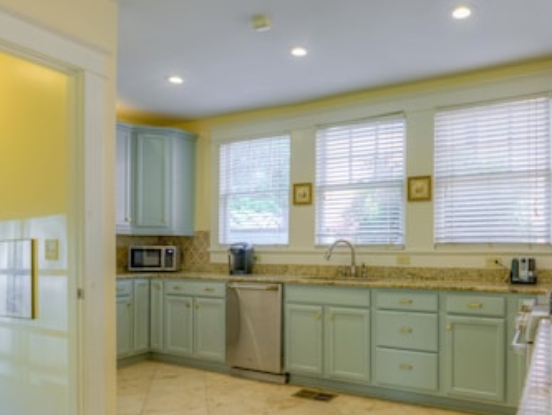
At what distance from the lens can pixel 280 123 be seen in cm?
464

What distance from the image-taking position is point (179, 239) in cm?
534

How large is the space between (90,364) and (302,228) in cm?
239

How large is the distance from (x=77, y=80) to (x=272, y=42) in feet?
4.21

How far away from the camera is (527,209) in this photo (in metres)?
3.27

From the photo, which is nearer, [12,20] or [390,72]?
[12,20]

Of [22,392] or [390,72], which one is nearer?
[22,392]

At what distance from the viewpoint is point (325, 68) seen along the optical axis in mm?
3629

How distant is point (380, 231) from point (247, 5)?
2122 millimetres

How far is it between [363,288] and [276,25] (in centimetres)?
195

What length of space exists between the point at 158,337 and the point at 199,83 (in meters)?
2.48

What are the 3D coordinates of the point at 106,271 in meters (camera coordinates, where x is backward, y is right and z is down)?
(-2.65, -0.92, 0.37)

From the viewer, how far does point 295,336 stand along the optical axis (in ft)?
12.2

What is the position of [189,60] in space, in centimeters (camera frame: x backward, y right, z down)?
(-363, -61, -109)

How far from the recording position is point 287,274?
4.38 m

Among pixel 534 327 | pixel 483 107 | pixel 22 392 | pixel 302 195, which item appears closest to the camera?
pixel 534 327

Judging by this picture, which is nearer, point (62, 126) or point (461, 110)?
point (62, 126)

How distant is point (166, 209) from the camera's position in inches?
196

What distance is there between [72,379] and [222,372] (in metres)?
1.85

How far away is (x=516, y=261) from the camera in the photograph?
315cm

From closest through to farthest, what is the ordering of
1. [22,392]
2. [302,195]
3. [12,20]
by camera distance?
[12,20] < [22,392] < [302,195]

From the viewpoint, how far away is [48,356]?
2740 millimetres

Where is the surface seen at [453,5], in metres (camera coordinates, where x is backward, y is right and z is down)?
(-2.61, 1.05, -1.16)
